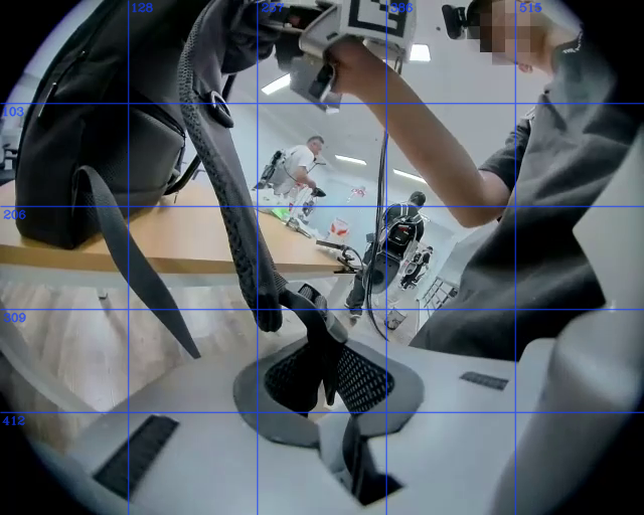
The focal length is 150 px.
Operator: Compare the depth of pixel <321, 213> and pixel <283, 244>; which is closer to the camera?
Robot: pixel <283, 244>
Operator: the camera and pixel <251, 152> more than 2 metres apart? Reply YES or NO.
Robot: YES
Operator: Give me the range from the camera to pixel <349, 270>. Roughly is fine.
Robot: 0.6 metres
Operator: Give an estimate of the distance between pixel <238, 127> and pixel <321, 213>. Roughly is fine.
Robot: 4.1 metres
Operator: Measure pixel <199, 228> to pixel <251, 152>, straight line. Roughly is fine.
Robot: 4.9 metres
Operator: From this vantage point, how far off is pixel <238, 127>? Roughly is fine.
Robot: 3.0 metres
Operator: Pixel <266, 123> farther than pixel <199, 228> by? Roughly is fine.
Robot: 3.2 metres
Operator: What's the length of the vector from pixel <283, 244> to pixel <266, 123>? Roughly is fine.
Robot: 5.1 metres
